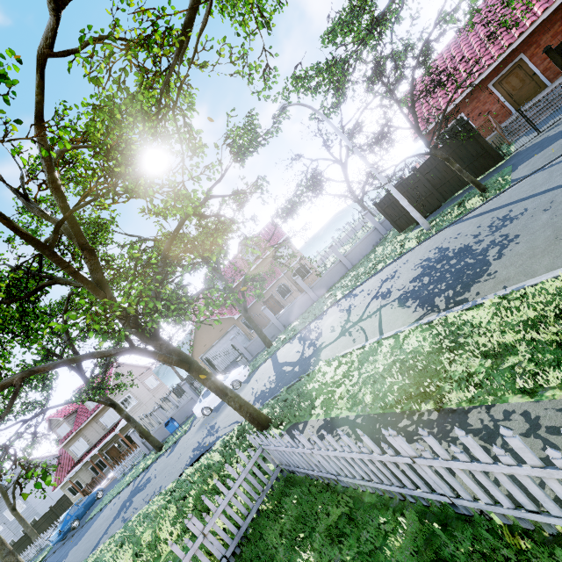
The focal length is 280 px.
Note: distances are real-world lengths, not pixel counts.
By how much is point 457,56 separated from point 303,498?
24.5 meters

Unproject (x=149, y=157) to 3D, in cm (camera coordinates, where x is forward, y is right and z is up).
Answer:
(806, -377, 354)

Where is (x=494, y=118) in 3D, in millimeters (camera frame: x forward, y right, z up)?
(16609, 12639, 9628)

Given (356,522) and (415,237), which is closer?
(356,522)

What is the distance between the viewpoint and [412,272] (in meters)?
10.8

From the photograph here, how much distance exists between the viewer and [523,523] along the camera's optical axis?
255 cm

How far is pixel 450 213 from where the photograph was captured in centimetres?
1315

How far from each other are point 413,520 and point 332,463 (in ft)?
4.29

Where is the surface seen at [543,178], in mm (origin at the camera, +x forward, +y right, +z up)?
(8688, 8104, 3163)

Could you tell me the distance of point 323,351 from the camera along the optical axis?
37.1ft

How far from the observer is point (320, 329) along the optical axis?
47.7ft

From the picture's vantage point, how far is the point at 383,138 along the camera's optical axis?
12.4 meters

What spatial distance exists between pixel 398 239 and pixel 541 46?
1146 centimetres

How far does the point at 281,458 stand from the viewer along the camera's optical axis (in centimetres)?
582

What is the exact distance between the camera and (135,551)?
8.99 meters

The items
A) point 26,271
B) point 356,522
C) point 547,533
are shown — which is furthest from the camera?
point 26,271

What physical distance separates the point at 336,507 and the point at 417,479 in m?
1.85

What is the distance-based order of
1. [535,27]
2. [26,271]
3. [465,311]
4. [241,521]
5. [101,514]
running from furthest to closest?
[101,514] > [535,27] > [26,271] > [465,311] > [241,521]

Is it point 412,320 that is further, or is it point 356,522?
point 412,320

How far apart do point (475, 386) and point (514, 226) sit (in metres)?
5.72

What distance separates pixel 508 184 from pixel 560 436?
35.3 ft

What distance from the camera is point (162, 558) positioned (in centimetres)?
709

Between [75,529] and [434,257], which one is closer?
[434,257]
